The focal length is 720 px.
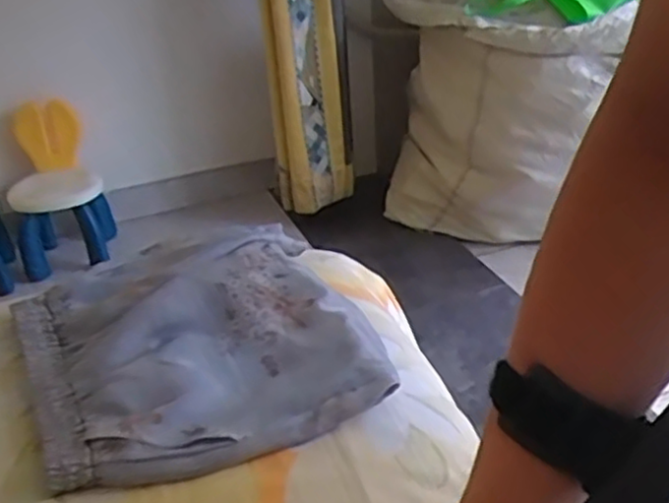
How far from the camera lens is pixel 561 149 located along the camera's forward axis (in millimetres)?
1675

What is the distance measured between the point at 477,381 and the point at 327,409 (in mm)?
804

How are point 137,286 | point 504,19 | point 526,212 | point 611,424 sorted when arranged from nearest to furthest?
1. point 611,424
2. point 137,286
3. point 504,19
4. point 526,212

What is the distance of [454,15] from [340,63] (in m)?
0.359

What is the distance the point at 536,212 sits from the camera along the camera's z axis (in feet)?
6.010

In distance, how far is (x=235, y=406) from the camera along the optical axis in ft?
2.121

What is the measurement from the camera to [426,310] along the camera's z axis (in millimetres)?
1573

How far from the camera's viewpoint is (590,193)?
339 mm

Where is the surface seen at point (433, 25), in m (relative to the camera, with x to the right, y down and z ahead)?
(0.244, -0.557, 1.805)

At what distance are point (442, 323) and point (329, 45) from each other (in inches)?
31.89

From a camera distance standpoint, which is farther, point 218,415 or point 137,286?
point 137,286

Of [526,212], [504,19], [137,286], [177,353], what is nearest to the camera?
[177,353]

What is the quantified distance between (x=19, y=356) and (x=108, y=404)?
0.148 m

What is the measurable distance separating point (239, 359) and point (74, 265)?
1.423 meters

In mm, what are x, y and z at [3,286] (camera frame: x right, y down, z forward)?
(-820, 88, 1787)

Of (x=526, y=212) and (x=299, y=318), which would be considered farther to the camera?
(x=526, y=212)

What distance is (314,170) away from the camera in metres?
1.919

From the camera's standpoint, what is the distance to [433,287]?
5.530 ft

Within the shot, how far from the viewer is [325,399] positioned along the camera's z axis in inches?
24.70

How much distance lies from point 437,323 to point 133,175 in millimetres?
947

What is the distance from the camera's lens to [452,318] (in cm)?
153.3

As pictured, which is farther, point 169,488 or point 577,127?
point 577,127

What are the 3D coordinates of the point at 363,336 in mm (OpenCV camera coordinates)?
(28, 82, 695)
